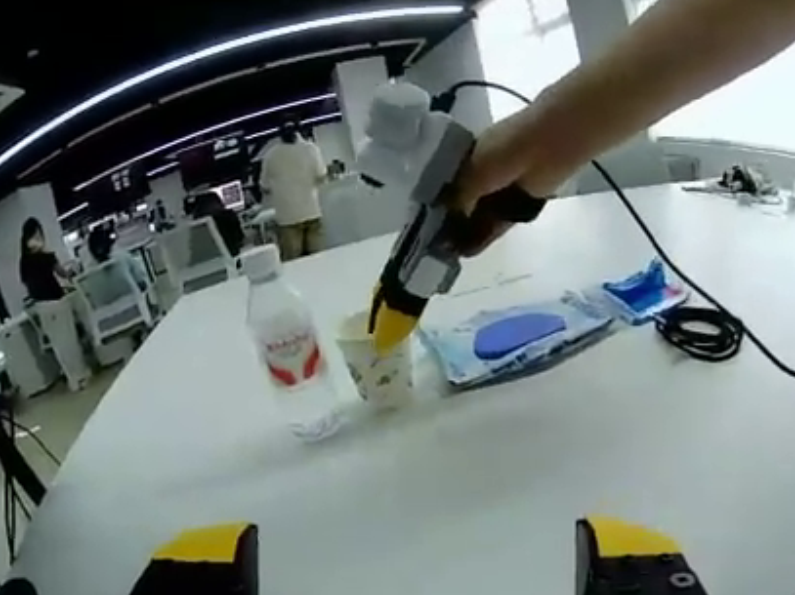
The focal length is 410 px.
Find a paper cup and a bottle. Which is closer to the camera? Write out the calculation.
Paper cup: at (385, 377), depth ~ 36.9 cm
Bottle: at (280, 320), depth ~ 31.4 cm
Depths: 31.4 < 36.9
Closer to the camera: bottle
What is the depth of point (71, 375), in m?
2.576
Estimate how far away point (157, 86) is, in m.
3.550
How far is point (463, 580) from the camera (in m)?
0.215
